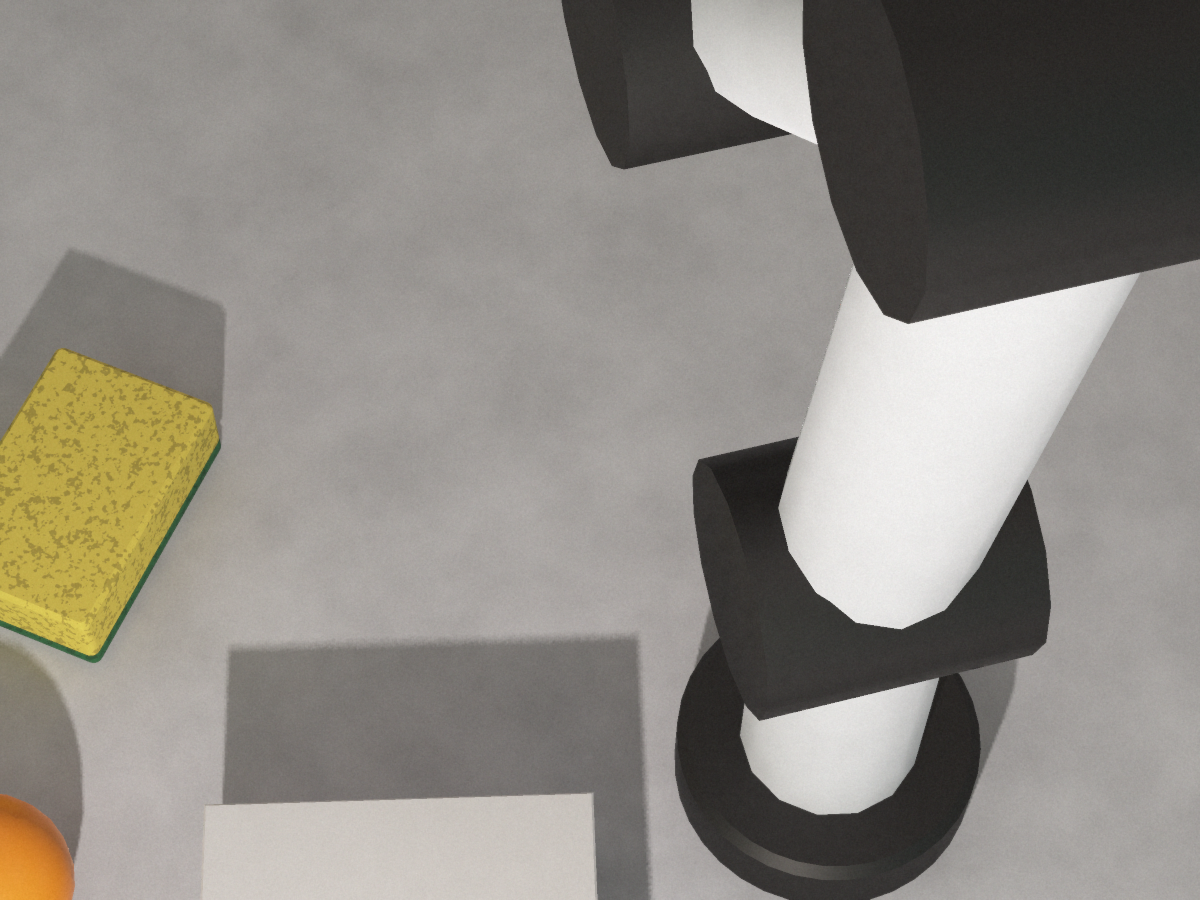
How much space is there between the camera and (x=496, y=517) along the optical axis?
1119 mm

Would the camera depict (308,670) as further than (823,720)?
Yes

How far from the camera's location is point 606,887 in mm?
1040

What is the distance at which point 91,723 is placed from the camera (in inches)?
42.18

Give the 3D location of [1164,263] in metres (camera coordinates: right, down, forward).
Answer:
(0.126, -0.042, 0.603)

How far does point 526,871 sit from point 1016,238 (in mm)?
473

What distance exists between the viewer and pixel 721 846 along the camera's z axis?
1.03 m

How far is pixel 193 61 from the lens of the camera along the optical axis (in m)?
1.23

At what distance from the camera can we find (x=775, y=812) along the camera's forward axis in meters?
1.02

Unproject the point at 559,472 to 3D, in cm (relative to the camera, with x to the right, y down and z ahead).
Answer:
(-1.7, 0.9, 113.0)

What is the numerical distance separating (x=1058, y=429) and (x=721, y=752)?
0.22 meters

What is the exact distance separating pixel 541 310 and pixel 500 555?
12.1 cm

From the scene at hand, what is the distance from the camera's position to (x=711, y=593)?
0.94m

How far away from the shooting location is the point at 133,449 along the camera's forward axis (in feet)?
3.59

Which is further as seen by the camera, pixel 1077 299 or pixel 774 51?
pixel 774 51

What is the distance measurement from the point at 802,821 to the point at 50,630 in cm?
30.8

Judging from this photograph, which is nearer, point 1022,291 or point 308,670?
point 1022,291
